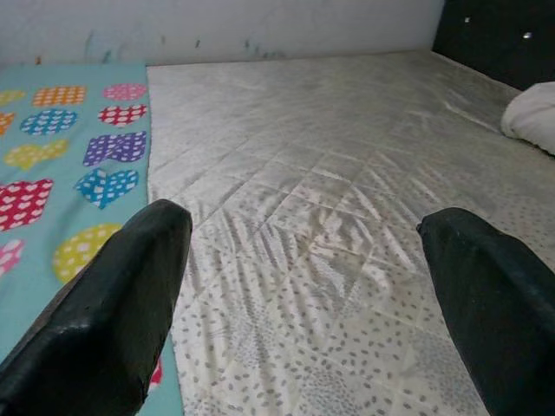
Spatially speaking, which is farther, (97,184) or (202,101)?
(202,101)

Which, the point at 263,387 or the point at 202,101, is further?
the point at 202,101

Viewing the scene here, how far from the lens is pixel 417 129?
963mm

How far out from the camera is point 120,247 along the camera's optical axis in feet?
0.229

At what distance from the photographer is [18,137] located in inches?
32.16

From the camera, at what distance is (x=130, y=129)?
88.0 centimetres

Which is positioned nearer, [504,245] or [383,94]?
[504,245]

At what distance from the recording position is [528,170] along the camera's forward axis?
830mm

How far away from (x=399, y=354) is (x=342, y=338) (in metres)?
0.072

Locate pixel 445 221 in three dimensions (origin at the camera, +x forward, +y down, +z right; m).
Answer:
(0.093, 0.005, 0.044)

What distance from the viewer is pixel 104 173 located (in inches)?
28.56

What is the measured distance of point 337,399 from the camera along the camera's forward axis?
405 mm

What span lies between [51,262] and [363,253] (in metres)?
0.490

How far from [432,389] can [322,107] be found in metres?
0.807

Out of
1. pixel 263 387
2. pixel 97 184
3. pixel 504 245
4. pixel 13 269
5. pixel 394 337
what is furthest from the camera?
pixel 97 184

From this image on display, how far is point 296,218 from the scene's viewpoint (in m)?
0.649

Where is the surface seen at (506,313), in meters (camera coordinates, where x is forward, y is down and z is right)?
(0.068, 0.021, 0.044)

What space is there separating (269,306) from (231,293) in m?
0.058

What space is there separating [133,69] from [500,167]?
114.2cm

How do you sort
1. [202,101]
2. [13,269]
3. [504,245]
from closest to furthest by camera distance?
[504,245] < [13,269] < [202,101]

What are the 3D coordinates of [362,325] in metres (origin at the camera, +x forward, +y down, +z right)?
(0.481, 0.166, 0.113)

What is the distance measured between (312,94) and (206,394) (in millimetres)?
943

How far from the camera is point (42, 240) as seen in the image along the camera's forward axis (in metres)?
0.571
